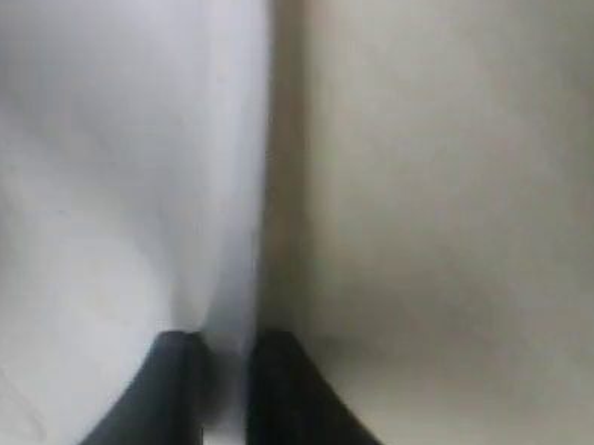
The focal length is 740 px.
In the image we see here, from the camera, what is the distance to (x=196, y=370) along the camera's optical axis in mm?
102

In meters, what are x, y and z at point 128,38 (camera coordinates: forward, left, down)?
(0.099, 0.023, -0.025)

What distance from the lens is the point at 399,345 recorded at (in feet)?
0.39

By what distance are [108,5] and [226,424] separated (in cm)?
5.8

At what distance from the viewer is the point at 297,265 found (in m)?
0.11

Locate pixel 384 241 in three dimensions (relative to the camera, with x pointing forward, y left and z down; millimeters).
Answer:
(107, -12, 3)

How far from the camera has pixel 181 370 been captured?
9.9 cm

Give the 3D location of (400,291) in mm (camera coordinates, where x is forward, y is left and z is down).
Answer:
(111, -15, 10)

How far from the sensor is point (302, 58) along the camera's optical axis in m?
0.09

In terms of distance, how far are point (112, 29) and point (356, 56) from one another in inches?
1.29

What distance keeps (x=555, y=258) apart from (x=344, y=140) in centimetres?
3.1

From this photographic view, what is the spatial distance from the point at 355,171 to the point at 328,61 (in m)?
0.02

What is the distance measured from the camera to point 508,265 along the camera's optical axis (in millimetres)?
103

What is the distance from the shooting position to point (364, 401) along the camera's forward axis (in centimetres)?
12.6

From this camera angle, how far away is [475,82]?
9.0 cm

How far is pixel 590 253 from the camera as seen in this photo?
9.9 cm

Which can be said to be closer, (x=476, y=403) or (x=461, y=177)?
(x=461, y=177)

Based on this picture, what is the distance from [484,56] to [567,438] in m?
0.06

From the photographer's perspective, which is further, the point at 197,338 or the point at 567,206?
the point at 197,338

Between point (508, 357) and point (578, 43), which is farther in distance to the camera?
point (508, 357)
